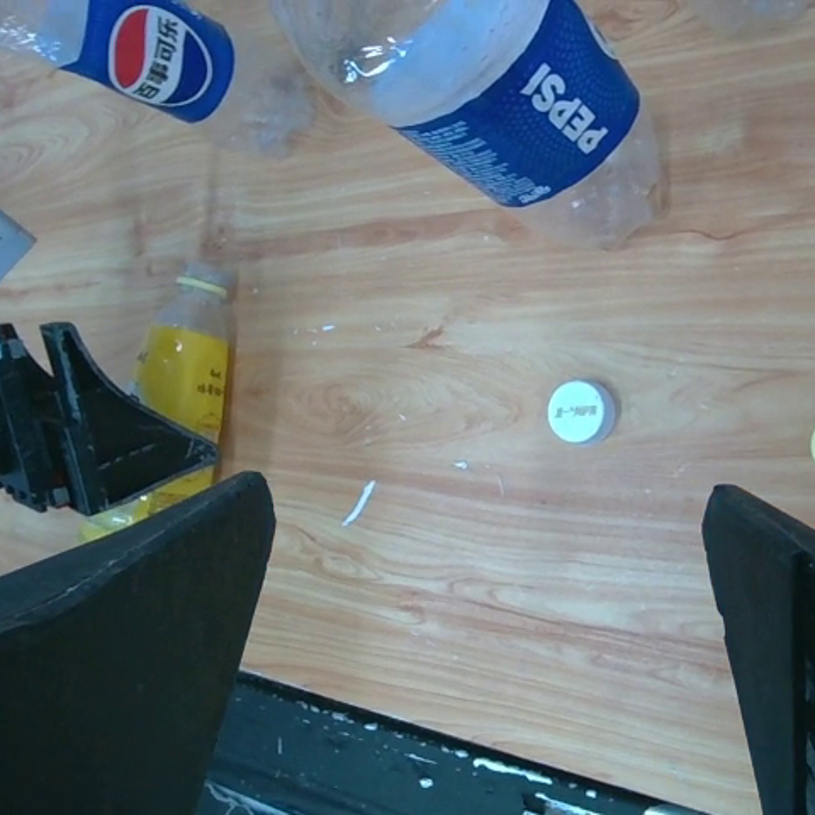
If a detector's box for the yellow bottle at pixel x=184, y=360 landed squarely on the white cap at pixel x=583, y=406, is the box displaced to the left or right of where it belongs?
Right
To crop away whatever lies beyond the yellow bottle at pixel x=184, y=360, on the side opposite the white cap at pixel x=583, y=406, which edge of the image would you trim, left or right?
Left
